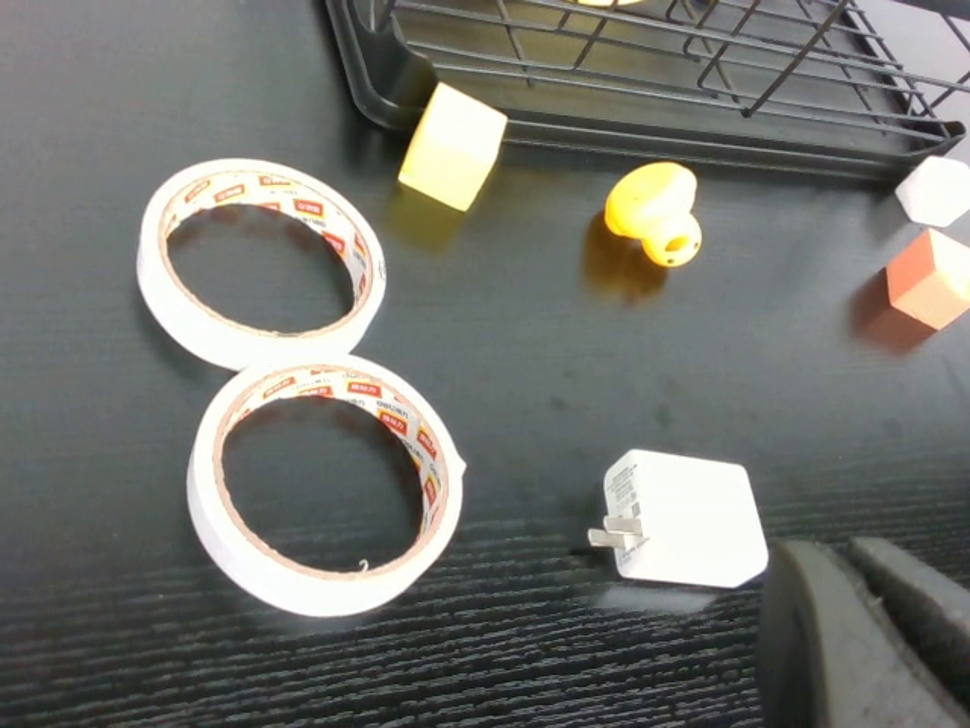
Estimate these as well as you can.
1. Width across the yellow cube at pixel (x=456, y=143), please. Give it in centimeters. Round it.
~4 centimeters
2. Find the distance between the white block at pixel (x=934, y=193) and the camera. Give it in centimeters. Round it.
~62 centimeters
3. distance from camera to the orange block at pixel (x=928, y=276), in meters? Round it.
~0.55 meters
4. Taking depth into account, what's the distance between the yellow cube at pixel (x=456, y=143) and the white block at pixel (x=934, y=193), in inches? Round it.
~14 inches
